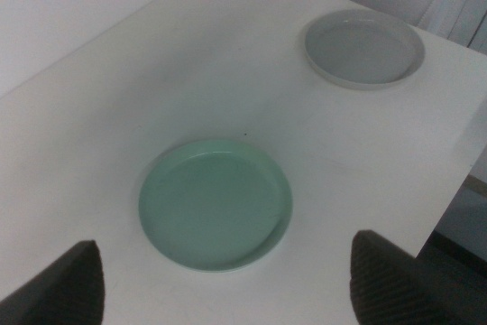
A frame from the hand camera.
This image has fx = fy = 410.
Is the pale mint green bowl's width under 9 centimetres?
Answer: Nope
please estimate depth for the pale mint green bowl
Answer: 51.6 centimetres
